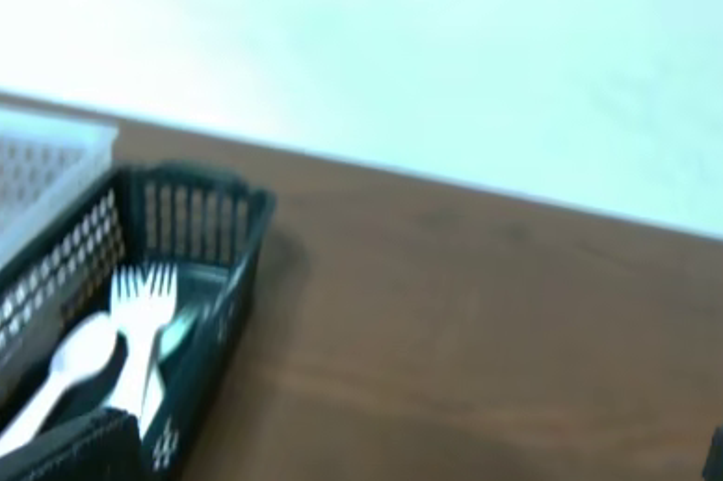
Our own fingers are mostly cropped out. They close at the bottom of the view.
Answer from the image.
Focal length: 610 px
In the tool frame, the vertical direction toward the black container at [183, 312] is down.
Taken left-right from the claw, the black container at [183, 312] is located 0.176m to the left.
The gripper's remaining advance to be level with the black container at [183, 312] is 0.311m.
